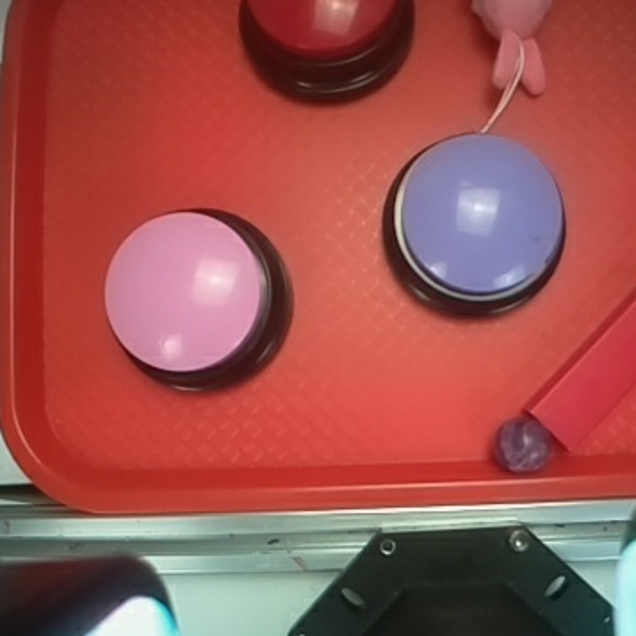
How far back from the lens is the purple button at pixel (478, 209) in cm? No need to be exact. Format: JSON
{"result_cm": 26}

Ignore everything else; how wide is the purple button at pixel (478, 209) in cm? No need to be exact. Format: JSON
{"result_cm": 7}

